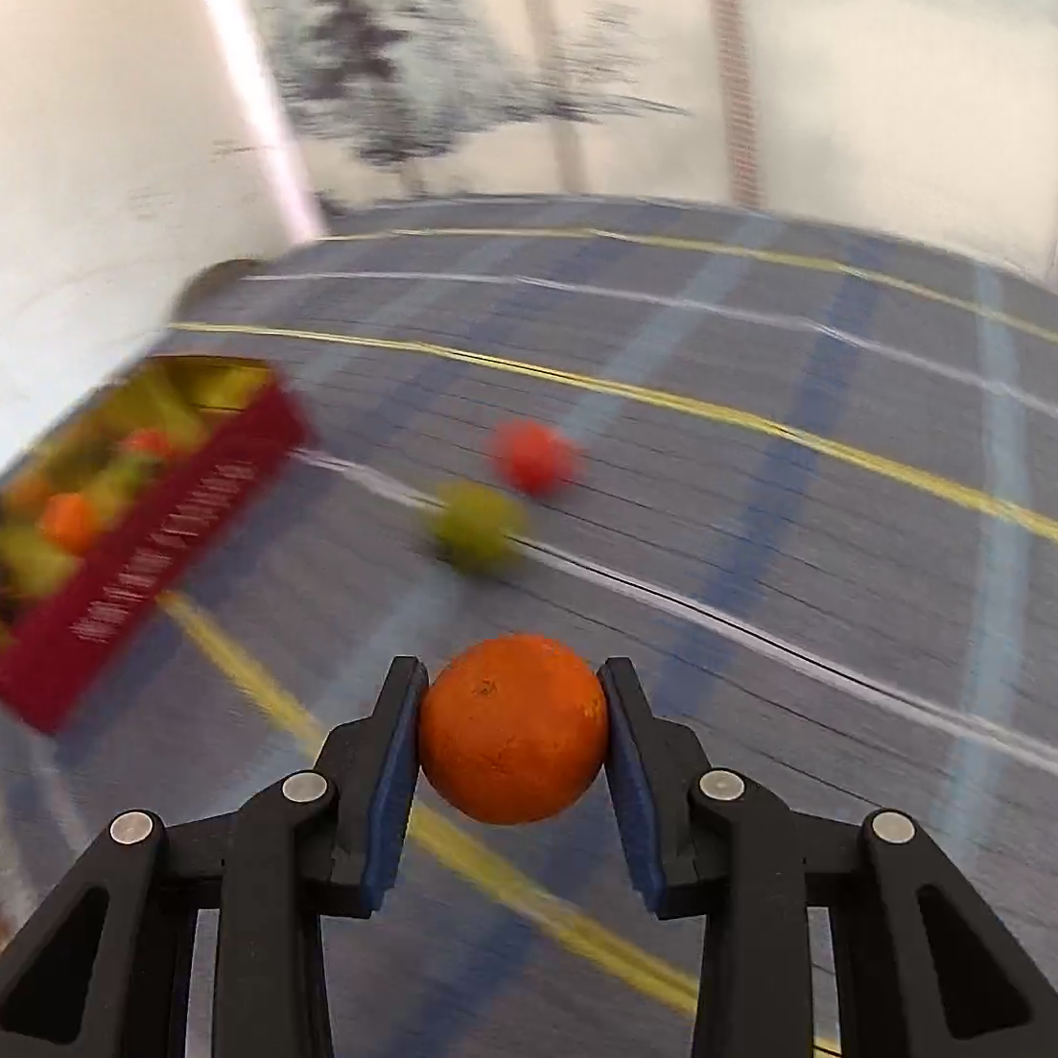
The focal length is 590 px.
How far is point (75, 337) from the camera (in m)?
1.298
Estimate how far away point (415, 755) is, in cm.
10.3
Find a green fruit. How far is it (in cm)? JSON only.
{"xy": [473, 523], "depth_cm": 21.0}
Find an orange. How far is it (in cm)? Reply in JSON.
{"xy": [515, 717], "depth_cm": 9.6}
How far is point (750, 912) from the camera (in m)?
0.051
